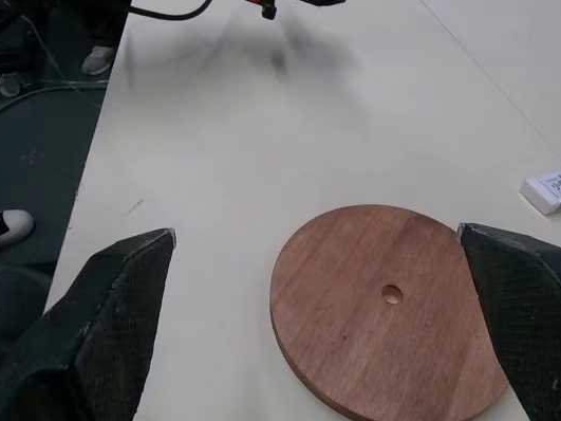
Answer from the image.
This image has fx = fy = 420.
farther from viewpoint the spot at 415,291 vs the spot at 388,178 - the spot at 388,178
depth at the spot at 491,273 - 0.09 m
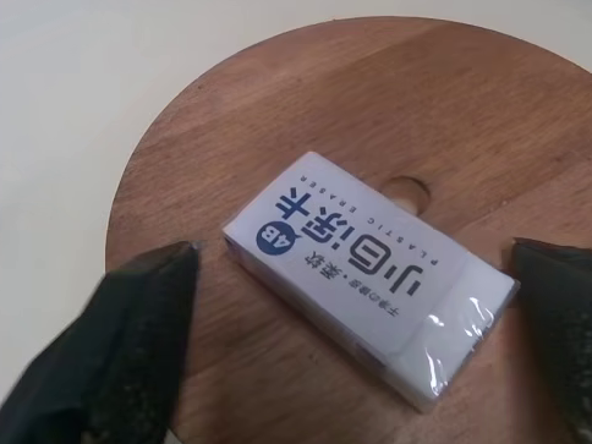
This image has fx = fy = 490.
depth at the white eraser @ 371,275 - 0.09 m
